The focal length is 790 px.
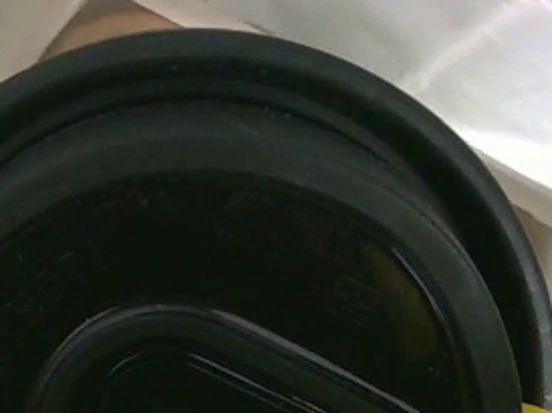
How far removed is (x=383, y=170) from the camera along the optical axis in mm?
87

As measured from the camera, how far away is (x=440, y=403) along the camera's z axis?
0.088 meters

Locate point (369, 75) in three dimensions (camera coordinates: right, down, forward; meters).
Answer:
(0.011, -0.015, 0.094)

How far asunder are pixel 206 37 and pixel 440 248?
0.112 feet

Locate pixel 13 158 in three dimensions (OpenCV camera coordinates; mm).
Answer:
(-29, -5, 83)

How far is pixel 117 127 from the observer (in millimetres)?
81

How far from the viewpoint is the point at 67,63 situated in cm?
8.6

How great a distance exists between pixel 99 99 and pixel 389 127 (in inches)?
1.33

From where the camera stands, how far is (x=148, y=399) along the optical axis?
87 mm

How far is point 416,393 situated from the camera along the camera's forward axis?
0.089 metres

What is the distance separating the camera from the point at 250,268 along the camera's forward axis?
0.085 m

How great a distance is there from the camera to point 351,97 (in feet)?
0.303

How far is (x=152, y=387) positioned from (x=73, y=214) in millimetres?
22

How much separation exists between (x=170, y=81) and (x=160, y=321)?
2.6 centimetres

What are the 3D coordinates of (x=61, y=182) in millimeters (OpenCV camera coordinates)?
(-22, -2, 77)

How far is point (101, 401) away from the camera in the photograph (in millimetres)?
86

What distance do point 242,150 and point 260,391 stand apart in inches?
1.07
